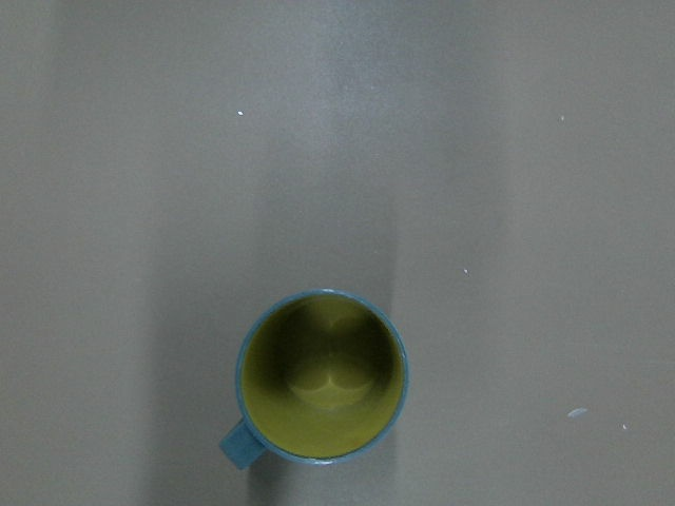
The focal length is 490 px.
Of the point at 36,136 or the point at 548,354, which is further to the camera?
the point at 36,136

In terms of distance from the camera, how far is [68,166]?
33.4 centimetres

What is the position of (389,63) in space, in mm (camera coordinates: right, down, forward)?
(35, -130, 338)

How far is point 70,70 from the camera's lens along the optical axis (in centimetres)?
34.0

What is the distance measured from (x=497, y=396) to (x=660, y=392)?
0.342 feet

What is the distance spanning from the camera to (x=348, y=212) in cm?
32.7

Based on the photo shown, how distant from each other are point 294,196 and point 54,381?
0.200 metres

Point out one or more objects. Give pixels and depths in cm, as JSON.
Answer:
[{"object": "cup", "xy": [322, 377], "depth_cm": 30.7}]

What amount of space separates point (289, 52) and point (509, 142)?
0.164 metres

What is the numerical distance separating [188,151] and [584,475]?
33.4 centimetres

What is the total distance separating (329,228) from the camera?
1.071 feet

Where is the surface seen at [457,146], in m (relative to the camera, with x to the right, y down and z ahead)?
(0.080, -0.071, 0.329)

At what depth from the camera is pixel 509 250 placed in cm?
32.1

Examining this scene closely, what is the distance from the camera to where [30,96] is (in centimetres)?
33.8

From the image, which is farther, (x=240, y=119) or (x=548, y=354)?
(x=240, y=119)

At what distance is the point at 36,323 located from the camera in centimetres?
32.5

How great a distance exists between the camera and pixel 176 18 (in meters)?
0.344

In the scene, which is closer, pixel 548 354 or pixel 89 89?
pixel 548 354
